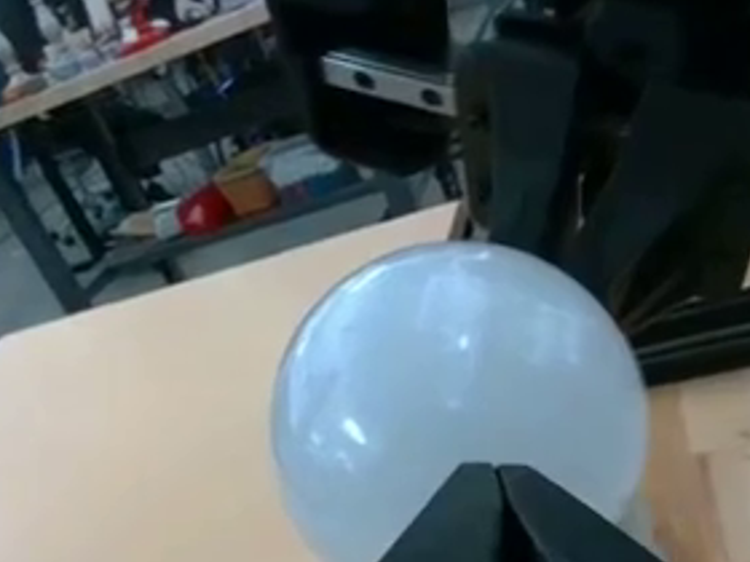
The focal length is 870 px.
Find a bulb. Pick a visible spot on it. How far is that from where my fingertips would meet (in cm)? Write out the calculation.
Where the fingertips would meet: at (498, 502), depth ≈ 11.0 cm
Bulb: at (459, 359), depth ≈ 12.7 cm
Forward = object depth - fingertip depth = 12.7 - 11.0 = 1.7 cm
Right of the fingertips ≈ -0.4 cm
Down from the fingertips ≈ -1.8 cm
Distance = √(forward² + right² + down²) = √(1.7² + (-0.4)² + (-1.8)²) = 2.5 cm
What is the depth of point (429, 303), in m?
0.133
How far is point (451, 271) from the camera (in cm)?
13.8
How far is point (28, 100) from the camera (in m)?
2.262
